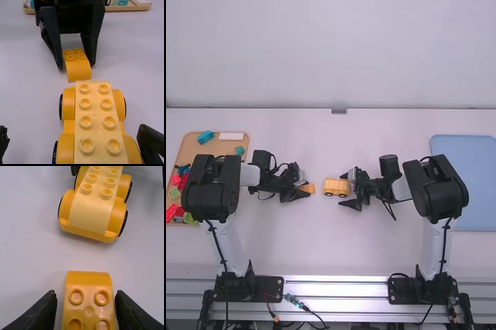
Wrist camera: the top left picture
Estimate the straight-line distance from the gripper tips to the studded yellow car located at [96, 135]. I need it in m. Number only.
0.017
